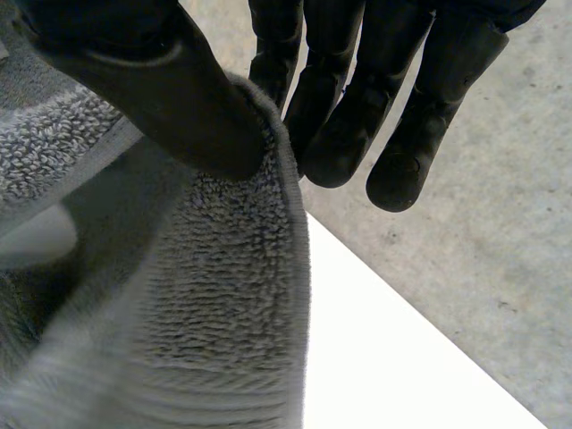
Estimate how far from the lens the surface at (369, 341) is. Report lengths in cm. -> 45.5cm.
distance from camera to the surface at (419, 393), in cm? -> 42.4cm.
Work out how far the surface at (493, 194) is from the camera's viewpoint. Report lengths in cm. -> 55.8cm.
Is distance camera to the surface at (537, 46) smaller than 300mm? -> No.
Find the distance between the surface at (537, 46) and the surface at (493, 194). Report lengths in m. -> 0.224m.
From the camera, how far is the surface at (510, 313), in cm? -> 56.1cm.
